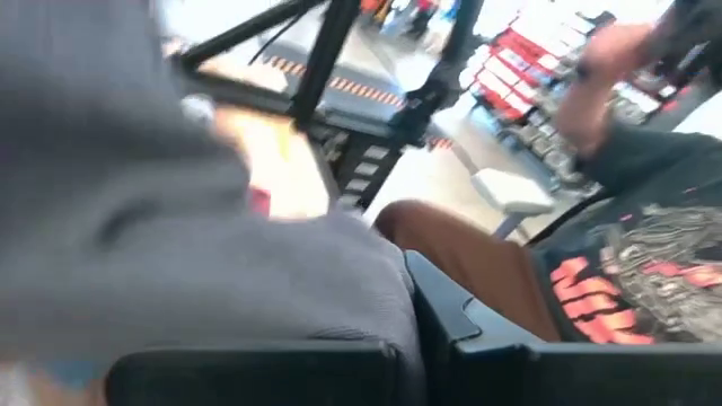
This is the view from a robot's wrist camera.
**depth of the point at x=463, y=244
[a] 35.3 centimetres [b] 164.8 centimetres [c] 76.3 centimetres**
[c]

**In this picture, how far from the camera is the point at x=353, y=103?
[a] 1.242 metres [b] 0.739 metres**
[b]

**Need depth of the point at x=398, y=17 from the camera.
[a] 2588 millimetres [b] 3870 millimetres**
[b]

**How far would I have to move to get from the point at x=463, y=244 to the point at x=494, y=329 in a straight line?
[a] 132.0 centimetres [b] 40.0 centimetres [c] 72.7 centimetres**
[c]

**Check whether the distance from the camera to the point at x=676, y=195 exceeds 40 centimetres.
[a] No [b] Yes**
[b]

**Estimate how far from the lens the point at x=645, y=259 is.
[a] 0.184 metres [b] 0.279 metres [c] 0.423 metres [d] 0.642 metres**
[d]

